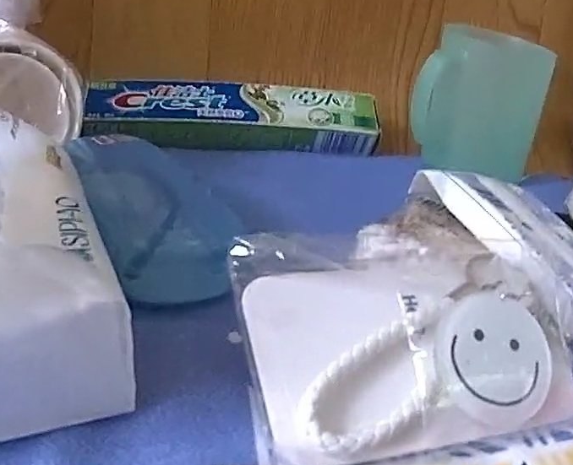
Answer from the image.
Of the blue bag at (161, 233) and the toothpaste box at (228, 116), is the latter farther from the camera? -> yep
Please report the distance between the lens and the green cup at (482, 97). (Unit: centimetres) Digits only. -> 39.4
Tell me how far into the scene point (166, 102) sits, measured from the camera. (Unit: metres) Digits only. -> 0.415
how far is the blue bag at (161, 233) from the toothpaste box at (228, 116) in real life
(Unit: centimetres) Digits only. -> 19.5
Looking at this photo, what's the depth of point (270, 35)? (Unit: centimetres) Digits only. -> 46.6
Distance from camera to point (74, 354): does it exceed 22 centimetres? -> nope
